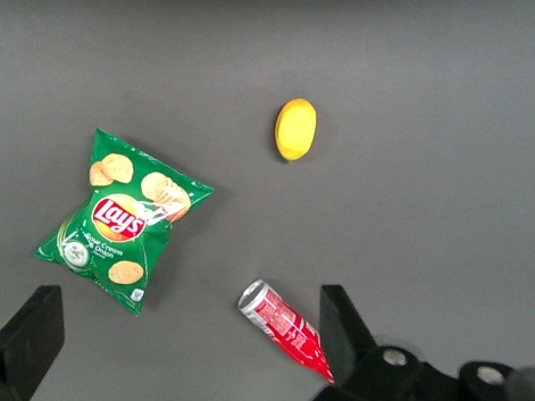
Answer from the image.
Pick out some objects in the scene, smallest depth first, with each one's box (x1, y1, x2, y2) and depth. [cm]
yellow lemon: [275, 99, 317, 161], 53.9 cm
green chip bag: [34, 128, 214, 315], 54.6 cm
red soda can: [237, 279, 334, 384], 57.5 cm

